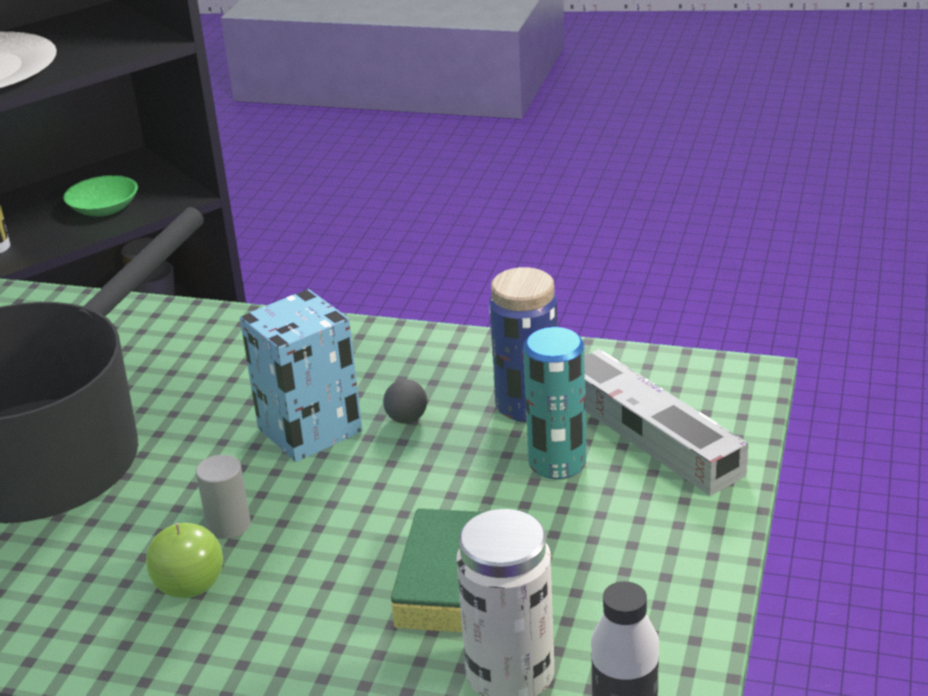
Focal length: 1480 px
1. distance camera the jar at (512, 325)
1.35 metres
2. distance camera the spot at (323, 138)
4.01 metres
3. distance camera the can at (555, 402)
1.29 metres
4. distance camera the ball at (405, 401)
1.40 metres
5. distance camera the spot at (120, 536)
1.31 metres
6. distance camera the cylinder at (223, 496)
1.27 metres
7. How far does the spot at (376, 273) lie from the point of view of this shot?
3.37 metres
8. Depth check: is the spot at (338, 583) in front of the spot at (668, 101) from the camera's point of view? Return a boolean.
true
